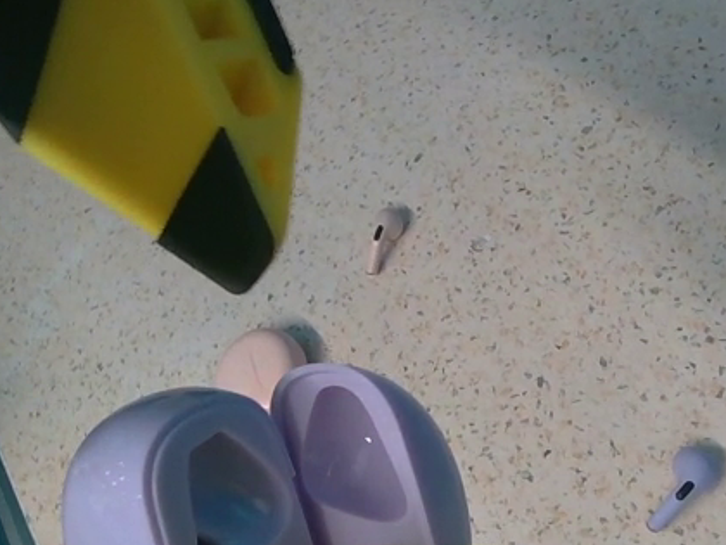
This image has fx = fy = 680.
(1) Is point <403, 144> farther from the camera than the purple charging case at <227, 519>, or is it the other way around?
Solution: The farther one is point <403, 144>.
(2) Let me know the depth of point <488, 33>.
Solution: It's 35.7 centimetres away.
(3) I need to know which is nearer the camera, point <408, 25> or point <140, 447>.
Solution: Point <140, 447> is closer.
